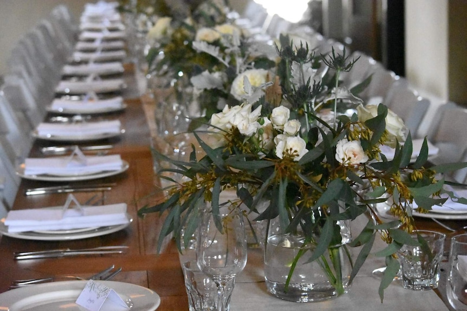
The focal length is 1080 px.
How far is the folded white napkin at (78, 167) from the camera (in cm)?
368.4
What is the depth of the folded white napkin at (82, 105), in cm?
537.5
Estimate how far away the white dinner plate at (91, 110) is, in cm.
528.3
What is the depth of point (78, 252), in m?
2.641
